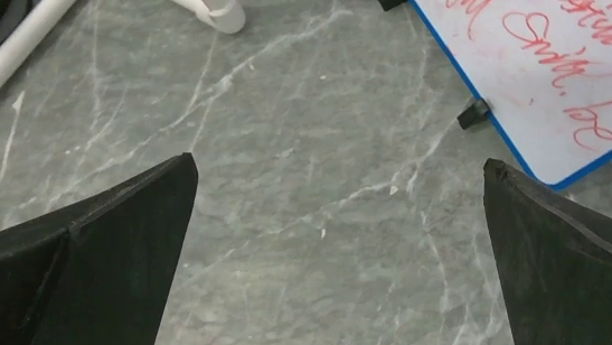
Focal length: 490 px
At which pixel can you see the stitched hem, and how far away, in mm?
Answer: Can't see any stitched hem.
How far ahead, along the approach direction, is the whiteboard at x=589, y=7 from the gripper fingers (mm)? Leave out the unit.
Answer: 210
